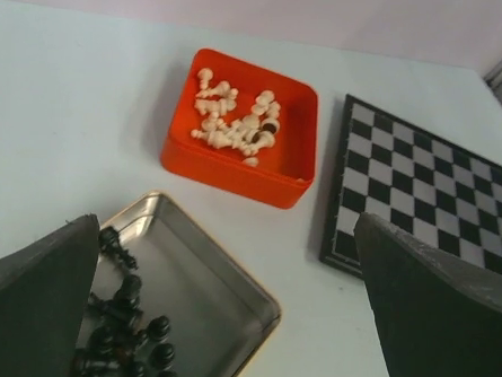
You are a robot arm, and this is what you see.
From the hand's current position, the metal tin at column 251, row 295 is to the right.
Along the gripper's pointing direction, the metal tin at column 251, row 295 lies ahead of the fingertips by 9.4 cm.
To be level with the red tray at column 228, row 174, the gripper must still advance 23.4 cm.
